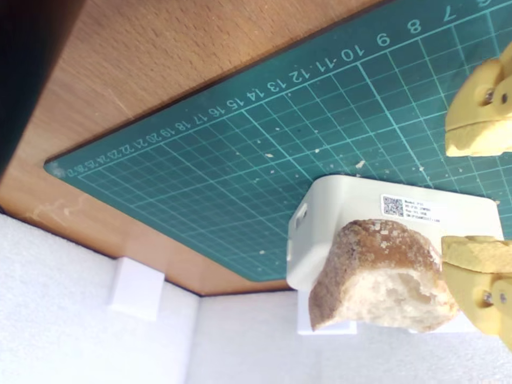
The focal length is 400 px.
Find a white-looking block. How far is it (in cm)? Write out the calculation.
Pixel: (138, 279)
Edges: (130, 315), (141, 264)
Apparent size = sqrt((141 - 130)^2 + (315 - 264)^2) = 52 px
Actual size ≈ 6.2 cm
Depth = focal length * actual size / apparent size = 400 * 6.2 / 52 = 47.7 cm
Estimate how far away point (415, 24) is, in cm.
17.1
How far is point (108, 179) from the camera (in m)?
0.324
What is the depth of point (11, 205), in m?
0.396
